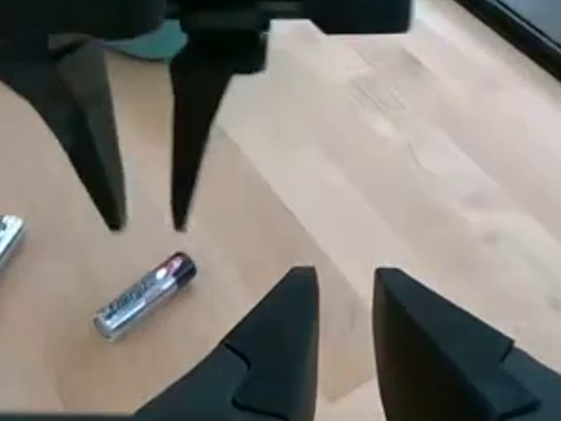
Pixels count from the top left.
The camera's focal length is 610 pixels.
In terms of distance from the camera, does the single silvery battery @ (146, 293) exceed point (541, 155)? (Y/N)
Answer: N
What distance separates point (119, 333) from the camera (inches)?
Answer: Point (119, 333) sits about 10.1 inches away.
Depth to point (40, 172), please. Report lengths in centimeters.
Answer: Point (40, 172) sits about 30.9 centimeters away.
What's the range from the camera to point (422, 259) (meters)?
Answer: 0.329 meters, roughly.
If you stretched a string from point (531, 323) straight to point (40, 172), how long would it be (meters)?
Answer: My estimate is 0.263 meters.
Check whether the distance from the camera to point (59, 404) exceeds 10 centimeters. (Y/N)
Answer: Y
